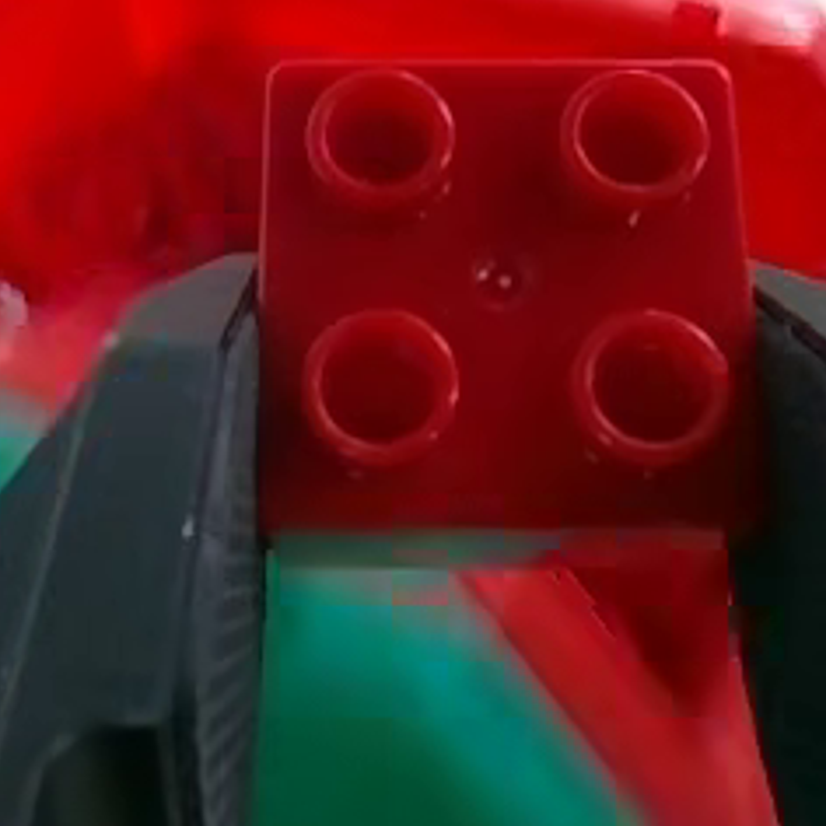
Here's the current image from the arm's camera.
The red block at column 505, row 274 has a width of thirty-two millimetres.
